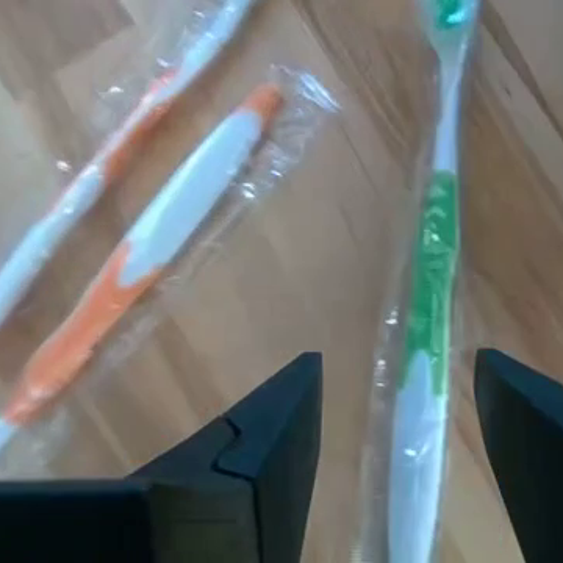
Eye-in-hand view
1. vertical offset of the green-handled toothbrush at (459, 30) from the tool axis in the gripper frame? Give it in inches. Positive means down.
-2.8
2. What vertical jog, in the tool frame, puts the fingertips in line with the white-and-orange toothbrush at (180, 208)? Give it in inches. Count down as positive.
-1.0
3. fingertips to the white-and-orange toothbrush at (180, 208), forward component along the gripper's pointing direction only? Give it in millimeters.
44
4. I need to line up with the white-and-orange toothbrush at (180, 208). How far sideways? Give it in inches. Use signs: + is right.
-2.4
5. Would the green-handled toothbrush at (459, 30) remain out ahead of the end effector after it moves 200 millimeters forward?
no
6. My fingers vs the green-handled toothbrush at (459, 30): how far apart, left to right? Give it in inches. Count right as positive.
+0.7
